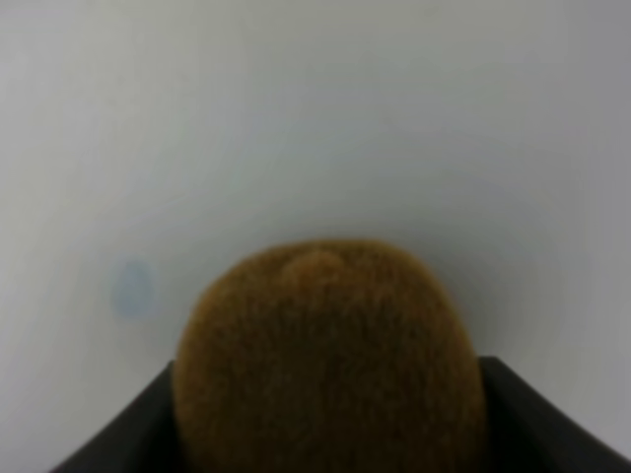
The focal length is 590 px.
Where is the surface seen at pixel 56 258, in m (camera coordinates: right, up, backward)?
(-0.053, -0.004, -0.122)

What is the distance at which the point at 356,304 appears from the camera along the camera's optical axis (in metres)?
0.09

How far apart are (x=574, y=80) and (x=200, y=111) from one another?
77mm

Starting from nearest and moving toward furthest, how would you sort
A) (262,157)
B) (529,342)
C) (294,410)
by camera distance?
(294,410), (262,157), (529,342)

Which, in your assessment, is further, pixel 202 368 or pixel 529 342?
pixel 529 342

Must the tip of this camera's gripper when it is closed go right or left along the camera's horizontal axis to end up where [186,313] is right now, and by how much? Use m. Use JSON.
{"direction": "left", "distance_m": 0.032}

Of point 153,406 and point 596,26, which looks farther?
point 596,26

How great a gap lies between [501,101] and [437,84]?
0.047 ft

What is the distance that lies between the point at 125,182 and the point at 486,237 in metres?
0.08

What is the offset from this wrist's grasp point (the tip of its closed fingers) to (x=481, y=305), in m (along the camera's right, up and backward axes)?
(0.034, 0.016, -0.018)

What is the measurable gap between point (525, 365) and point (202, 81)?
0.10 m

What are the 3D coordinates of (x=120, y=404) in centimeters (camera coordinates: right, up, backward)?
(-4.3, -3.6, -13.4)

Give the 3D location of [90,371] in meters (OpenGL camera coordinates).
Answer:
(-0.049, -0.028, -0.130)

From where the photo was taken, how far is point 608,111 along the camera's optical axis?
0.421 feet

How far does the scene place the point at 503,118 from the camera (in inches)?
4.95

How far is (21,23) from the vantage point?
0.357 feet

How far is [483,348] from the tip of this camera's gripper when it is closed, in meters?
0.04

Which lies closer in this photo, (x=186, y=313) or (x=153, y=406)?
(x=153, y=406)

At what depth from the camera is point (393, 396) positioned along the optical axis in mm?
87

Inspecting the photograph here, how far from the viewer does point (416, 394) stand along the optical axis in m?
0.09

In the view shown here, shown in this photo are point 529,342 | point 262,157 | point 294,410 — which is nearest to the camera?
point 294,410

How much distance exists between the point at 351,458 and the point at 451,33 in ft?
0.27

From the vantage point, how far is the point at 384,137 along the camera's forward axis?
0.405ft

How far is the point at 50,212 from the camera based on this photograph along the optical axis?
0.12 m

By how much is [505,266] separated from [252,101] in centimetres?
6.7

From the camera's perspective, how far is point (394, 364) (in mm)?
89

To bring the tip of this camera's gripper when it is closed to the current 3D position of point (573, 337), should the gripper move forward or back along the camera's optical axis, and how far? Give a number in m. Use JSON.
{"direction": "forward", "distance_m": 0.025}
